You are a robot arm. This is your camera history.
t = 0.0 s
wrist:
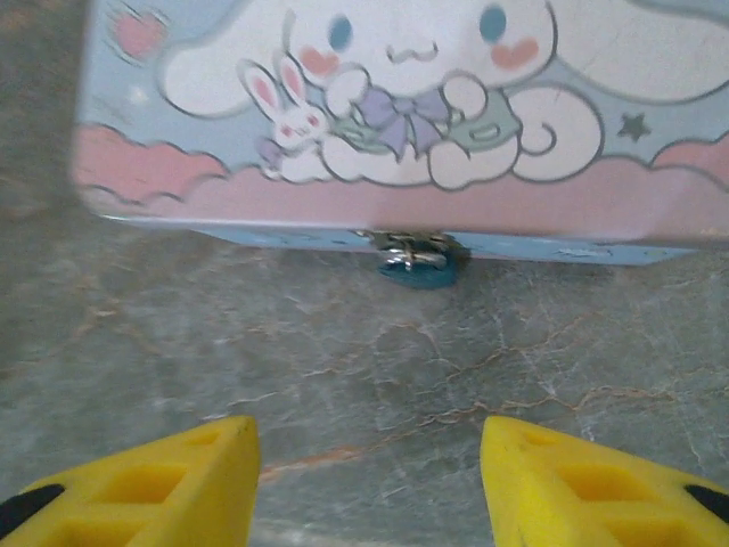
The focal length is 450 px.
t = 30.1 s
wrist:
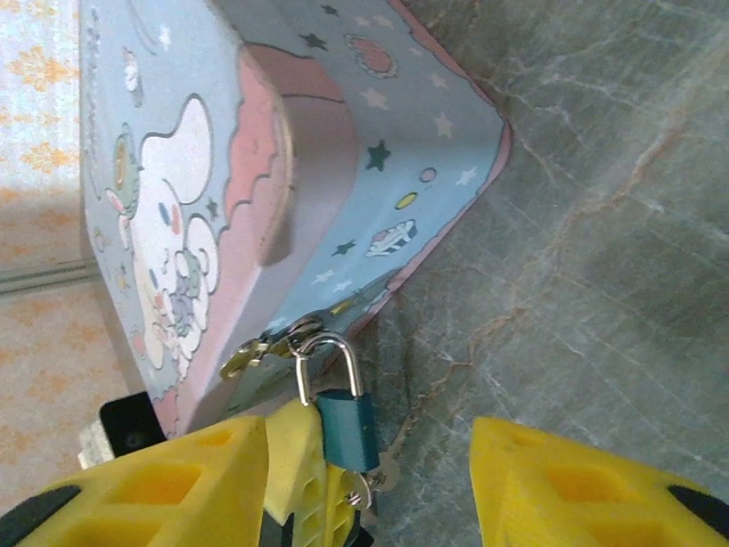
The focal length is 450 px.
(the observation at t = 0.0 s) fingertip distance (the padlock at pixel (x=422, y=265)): 59mm
